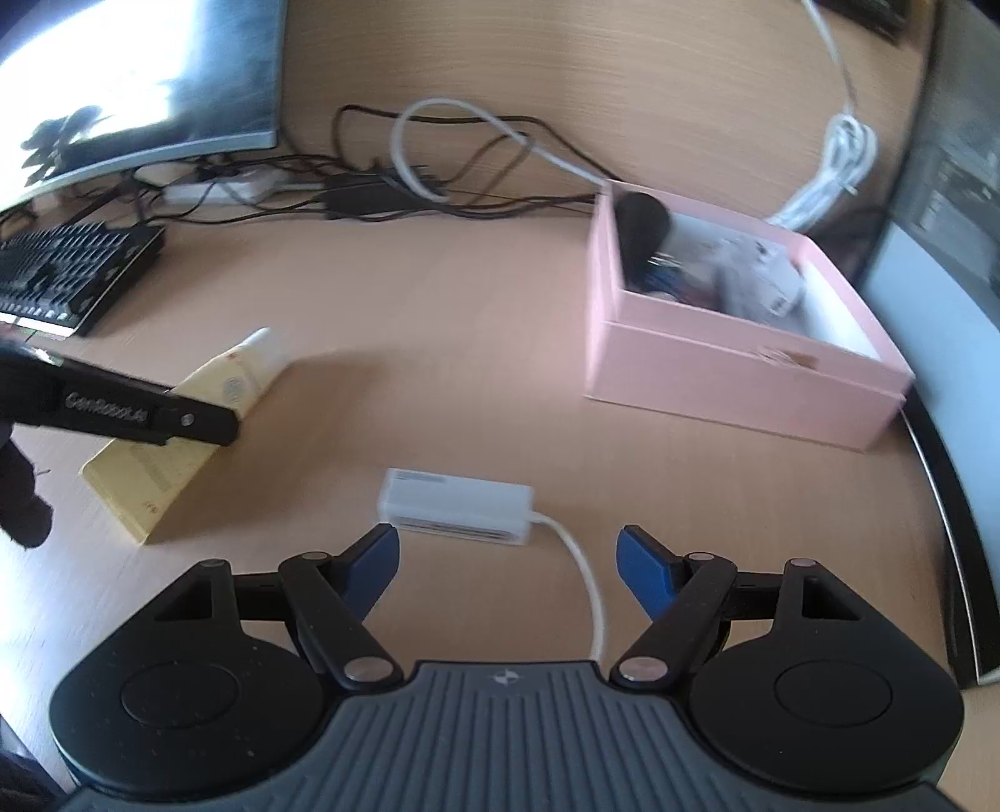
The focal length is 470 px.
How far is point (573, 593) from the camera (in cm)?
17.5
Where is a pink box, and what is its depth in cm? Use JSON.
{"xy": [654, 353], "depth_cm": 22.3}
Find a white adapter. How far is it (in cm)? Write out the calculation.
Location: (414, 500)
Endpoints: (379, 496), (532, 517)
Span in the image = √((532 − 379)² + (517 − 496)²) = 154 px
Actual span ≈ 6.4 cm
Distance from the camera = focal length × actual span ÷ span in the image = 470 × 6.4 ÷ 154 = 19.5 cm
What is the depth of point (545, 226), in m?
0.413
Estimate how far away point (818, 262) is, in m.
0.313
